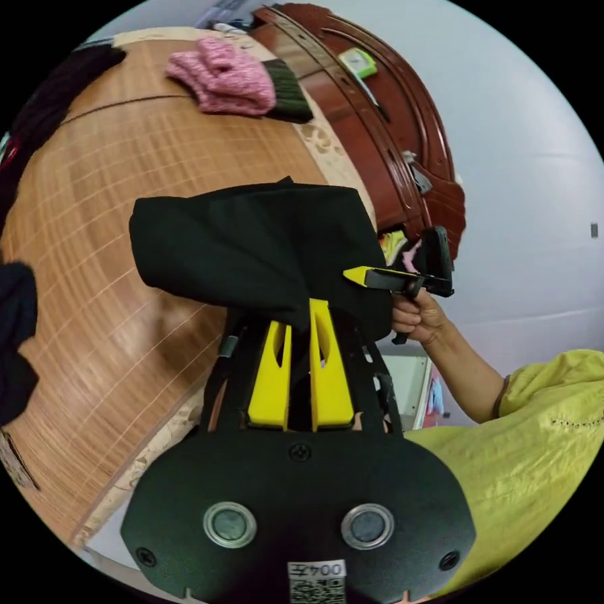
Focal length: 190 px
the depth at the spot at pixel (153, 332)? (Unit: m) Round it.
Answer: It's about 0.33 m away.
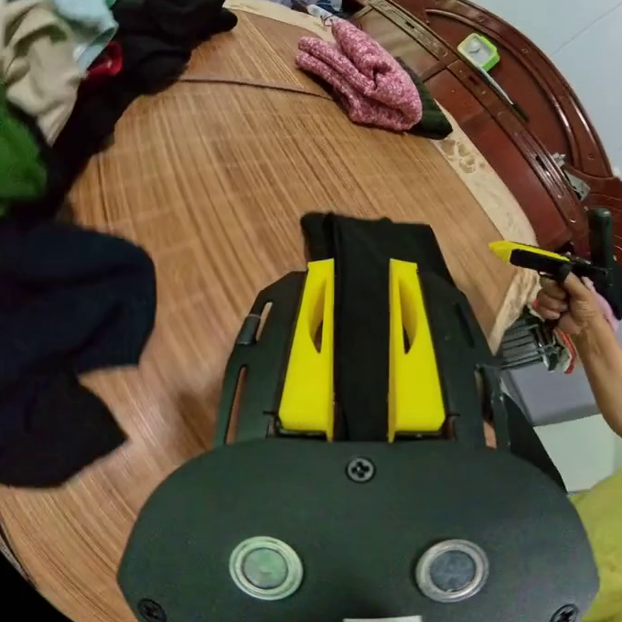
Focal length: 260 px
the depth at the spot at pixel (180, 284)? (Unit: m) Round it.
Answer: It's about 0.32 m away.
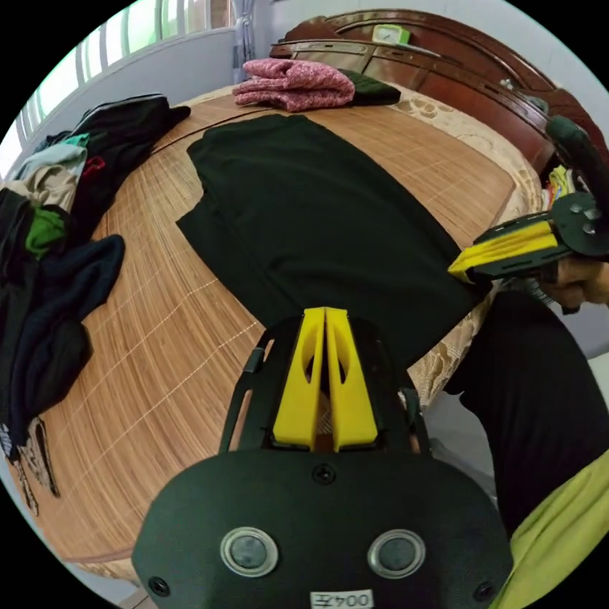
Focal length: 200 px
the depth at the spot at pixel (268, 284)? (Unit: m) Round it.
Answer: It's about 0.24 m away.
